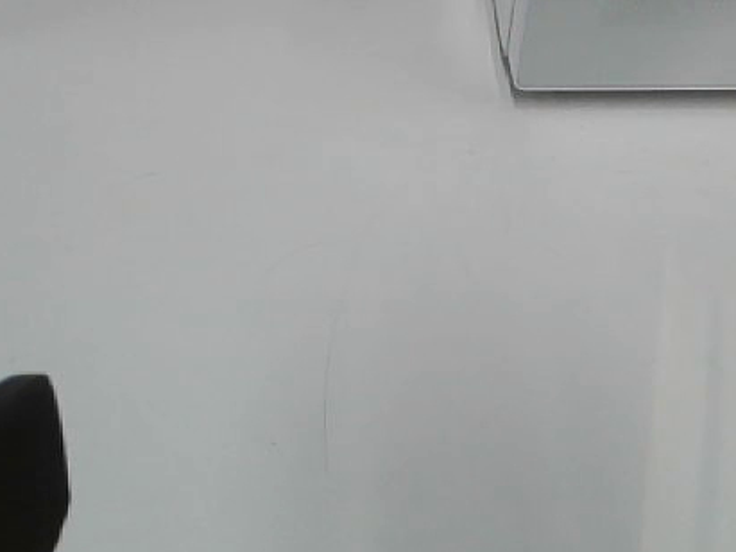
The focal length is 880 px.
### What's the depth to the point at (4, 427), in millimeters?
The camera is 107 mm from the point at (4, 427).

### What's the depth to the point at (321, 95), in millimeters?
The camera is 540 mm from the point at (321, 95).

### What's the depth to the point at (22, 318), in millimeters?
The camera is 442 mm from the point at (22, 318).

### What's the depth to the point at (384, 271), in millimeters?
The camera is 455 mm from the point at (384, 271).

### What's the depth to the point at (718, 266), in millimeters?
The camera is 452 mm from the point at (718, 266).

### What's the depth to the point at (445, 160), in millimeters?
The camera is 504 mm from the point at (445, 160).

